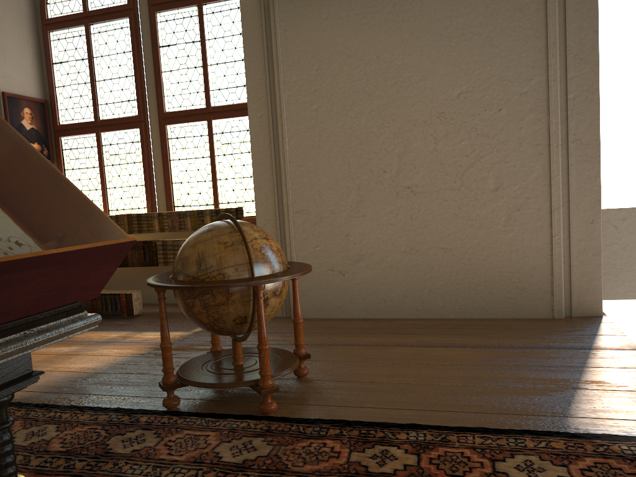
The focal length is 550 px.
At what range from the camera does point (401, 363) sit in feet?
16.1

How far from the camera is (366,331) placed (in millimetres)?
6081

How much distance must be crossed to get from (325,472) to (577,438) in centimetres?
149

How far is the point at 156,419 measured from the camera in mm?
3921

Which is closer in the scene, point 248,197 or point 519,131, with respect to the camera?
point 519,131

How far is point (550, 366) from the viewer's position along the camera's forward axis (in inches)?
180

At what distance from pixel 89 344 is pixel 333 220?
3.20m

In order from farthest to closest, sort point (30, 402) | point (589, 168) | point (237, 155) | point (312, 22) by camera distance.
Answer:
point (237, 155), point (312, 22), point (589, 168), point (30, 402)

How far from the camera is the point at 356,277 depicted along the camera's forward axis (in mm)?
6725

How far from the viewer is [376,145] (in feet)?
21.3

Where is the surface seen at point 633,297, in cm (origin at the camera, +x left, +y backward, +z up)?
(-390, -680, -60)

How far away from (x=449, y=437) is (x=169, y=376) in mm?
2068

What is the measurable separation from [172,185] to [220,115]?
4.31 ft

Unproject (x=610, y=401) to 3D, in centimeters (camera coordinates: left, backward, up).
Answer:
(-201, -377, -104)

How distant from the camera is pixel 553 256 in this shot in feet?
19.9

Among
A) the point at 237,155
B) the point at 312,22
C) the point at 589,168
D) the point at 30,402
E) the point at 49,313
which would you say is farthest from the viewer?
the point at 237,155

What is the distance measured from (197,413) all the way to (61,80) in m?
6.89

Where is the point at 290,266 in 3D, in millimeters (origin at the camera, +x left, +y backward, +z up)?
(220, -4383, -137)

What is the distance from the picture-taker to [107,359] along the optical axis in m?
5.67

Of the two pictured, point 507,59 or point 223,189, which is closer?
point 507,59

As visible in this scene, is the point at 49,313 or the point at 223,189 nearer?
the point at 49,313

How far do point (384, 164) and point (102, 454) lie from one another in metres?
4.37

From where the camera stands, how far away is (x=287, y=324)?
668 centimetres
